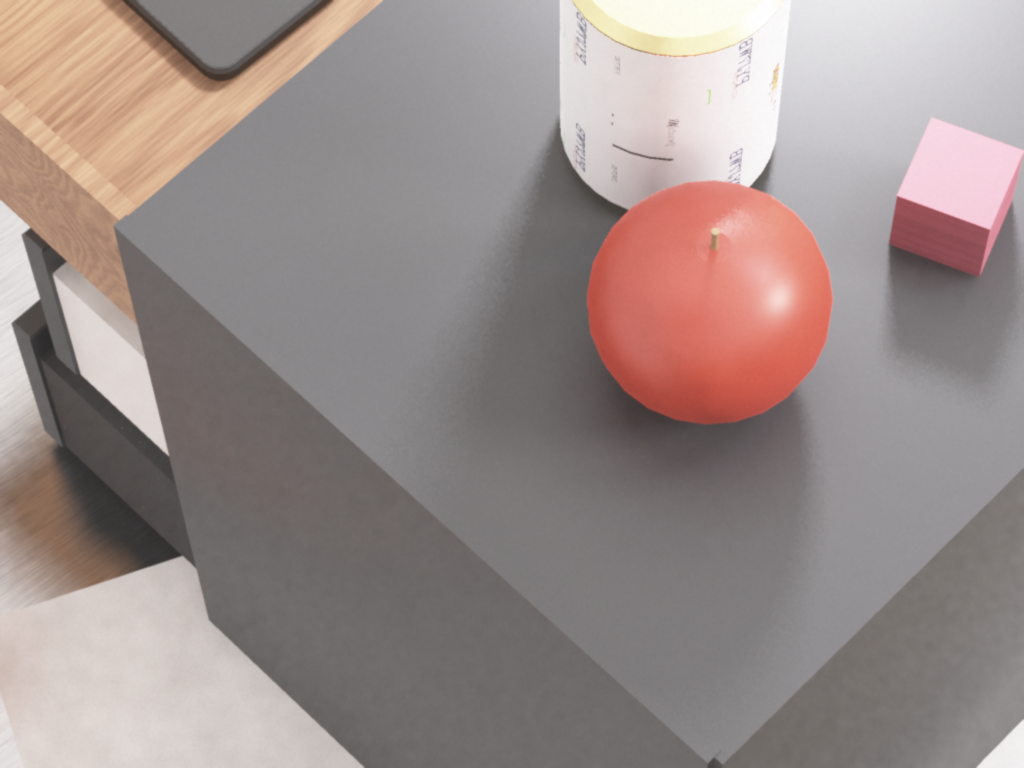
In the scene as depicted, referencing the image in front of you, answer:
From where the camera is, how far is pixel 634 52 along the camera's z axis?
105.4cm

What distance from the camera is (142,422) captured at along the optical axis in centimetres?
135.4

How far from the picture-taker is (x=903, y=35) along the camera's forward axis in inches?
46.38

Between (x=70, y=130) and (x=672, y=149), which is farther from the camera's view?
(x=70, y=130)

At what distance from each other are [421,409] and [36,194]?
20.6 cm

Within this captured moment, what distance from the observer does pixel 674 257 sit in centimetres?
105.8

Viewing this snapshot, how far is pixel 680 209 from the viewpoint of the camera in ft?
3.504

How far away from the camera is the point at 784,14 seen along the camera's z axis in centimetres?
107.0

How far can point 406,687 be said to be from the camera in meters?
1.278

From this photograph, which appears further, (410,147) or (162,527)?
(162,527)

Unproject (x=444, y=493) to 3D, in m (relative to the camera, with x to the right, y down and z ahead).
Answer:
(-0.022, 0.036, 1.101)

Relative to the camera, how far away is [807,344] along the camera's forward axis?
1069 millimetres

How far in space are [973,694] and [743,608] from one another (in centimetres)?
25.0

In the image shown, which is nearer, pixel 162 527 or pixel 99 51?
pixel 99 51

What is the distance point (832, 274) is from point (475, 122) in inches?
5.30

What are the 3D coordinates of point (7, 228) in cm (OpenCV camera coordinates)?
(-23.1, -7.1, 154.5)

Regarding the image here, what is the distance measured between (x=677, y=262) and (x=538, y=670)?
0.157m
